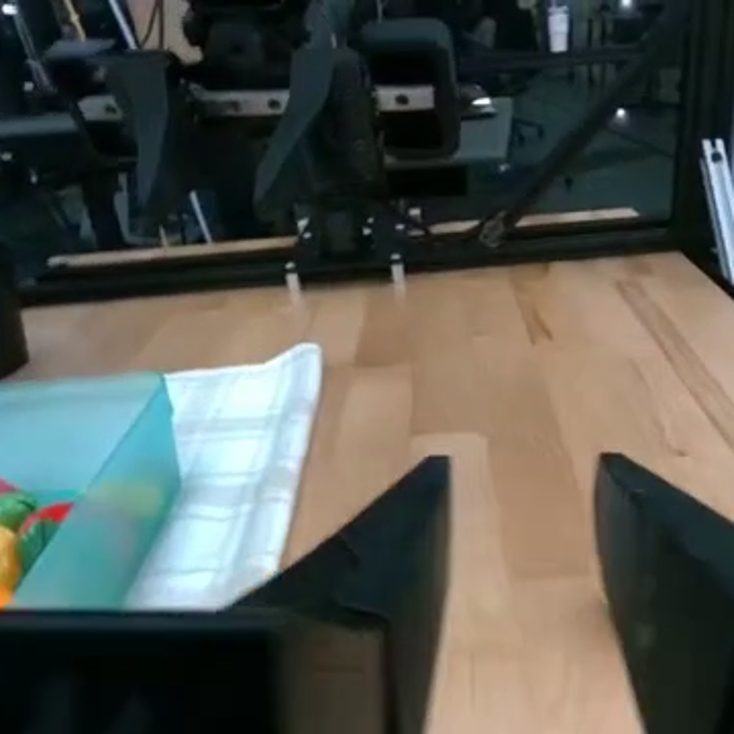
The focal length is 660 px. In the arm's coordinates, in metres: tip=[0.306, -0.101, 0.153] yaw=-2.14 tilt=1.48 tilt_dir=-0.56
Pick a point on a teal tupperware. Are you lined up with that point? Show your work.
Teal tupperware: at (74, 437)
Going straight down, the gripper lands: below the picture
Offset right in the picture ≈ -0.244 m
Offset up in the picture ≈ 0.231 m
Picture right, in the arm's axes = (cos(yaw), sin(yaw)) = (cos(-2.14), sin(-2.14)) = (-0.539, -0.842)
Picture up, in the arm's axes = (-sin(yaw), cos(yaw)) = (0.842, -0.539)
Move = offset right × picture right + offset up × picture up = -0.244 × (-0.539, -0.842) + 0.231 × (0.842, -0.539) = (0.326, 0.081) m
Goal = tip + move = (0.306, -0.101) + (0.326, 0.081) = (0.632, -0.020) m
Distance to move = √(0.326² + 0.081²) = 0.336 m
Lined up (within 0.02 m)? 0.336 ≥ 0.02, so no
